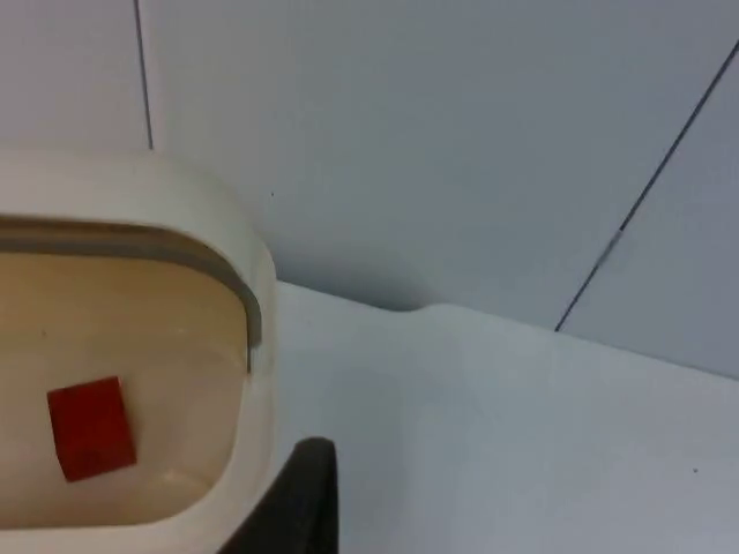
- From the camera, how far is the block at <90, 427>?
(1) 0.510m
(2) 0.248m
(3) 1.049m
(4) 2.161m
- 1
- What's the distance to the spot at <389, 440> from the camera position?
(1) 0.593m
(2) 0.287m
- 1
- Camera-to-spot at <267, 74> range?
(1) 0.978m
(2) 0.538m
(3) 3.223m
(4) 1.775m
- 2
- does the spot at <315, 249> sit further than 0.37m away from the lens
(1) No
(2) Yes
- 2
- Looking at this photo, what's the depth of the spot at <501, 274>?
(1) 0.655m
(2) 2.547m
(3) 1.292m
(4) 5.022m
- 1
